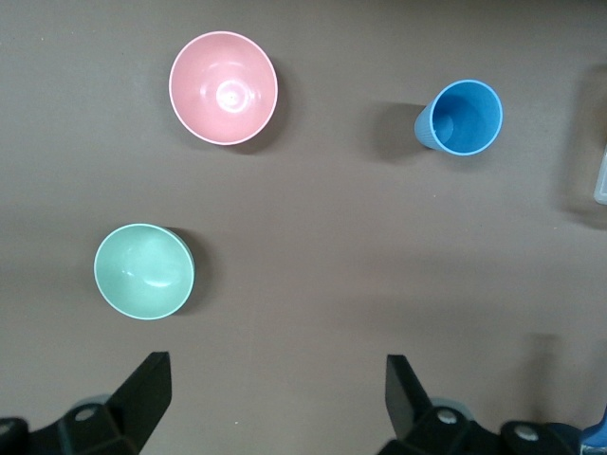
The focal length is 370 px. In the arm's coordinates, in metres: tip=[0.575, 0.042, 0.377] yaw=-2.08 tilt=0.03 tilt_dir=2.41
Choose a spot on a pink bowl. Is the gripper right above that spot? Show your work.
Pink bowl: at (222, 81)
Going straight down, the gripper lands at: (297, 233)
Gap right in the picture: about -0.098 m
Gap up in the picture: about 0.210 m
Picture right, in the arm's axes = (cos(yaw), sin(yaw)) = (cos(-2.08), sin(-2.08)) = (-0.487, -0.873)
Picture up, in the arm's axes = (-sin(yaw), cos(yaw)) = (0.873, -0.487)
Move = gap right * picture right + gap up * picture up = -0.098 * (-0.487, -0.873) + 0.210 * (0.873, -0.487) = (0.231, -0.017) m
New position = tip + move = (0.575, 0.042) + (0.231, -0.017) = (0.806, 0.025) m
Distance to move = sqrt(0.231^2 + (-0.017)^2) = 0.232 m
Lined up (within 0.02 m)? 0.232 >= 0.02, so no
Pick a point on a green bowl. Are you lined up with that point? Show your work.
Green bowl: at (144, 264)
Going straight down, the gripper lands at: (297, 233)
Gap right in the picture: about -0.227 m
Gap up in the picture: about -0.045 m
Picture right, in the arm's axes = (cos(yaw), sin(yaw)) = (cos(-2.08), sin(-2.08)) = (-0.487, -0.873)
Picture up, in the arm's axes = (-sin(yaw), cos(yaw)) = (0.873, -0.487)
Move = gap right * picture right + gap up * picture up = -0.227 * (-0.487, -0.873) + (-0.045) * (0.873, -0.487) = (0.071, 0.220) m
New position = tip + move = (0.575, 0.042) + (0.071, 0.220) = (0.646, 0.262) m
Distance to move = sqrt(0.071^2 + 0.220^2) = 0.231 m
Lined up (within 0.02 m)? 0.231 >= 0.02, so no
